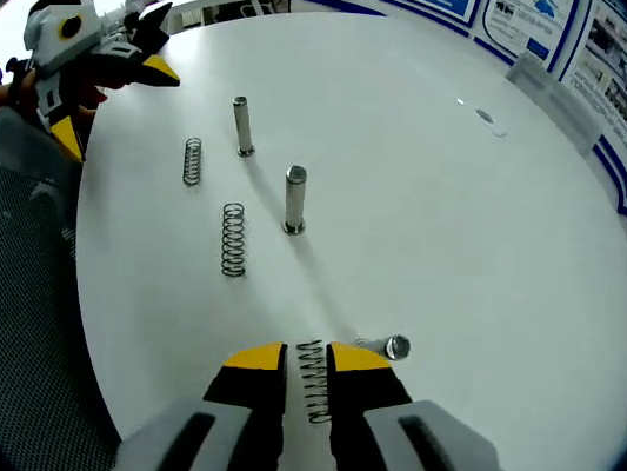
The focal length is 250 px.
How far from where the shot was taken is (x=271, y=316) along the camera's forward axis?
0.150 meters

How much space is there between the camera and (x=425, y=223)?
19.6 cm

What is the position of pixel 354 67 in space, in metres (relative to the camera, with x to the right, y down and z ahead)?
(0.069, -0.273, 0.336)

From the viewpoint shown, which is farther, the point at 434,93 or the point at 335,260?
the point at 434,93

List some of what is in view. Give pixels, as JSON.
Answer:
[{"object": "mesh chair", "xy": [9, 291]}]

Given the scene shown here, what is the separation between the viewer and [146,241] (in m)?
0.163

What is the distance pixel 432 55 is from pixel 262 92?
503 millimetres

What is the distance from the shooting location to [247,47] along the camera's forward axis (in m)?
0.358

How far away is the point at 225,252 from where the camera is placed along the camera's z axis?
6.53 inches

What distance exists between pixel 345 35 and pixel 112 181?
1.830 feet

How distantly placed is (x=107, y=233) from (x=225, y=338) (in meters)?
0.141

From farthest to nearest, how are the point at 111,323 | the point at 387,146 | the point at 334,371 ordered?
the point at 387,146, the point at 111,323, the point at 334,371

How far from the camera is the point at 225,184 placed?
195 millimetres

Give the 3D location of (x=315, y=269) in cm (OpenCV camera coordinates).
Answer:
(0.2, 2.3, 16.8)

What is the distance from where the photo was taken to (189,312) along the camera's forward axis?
14.4 cm

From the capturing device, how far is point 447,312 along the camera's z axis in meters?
0.160

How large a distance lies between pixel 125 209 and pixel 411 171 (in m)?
0.271
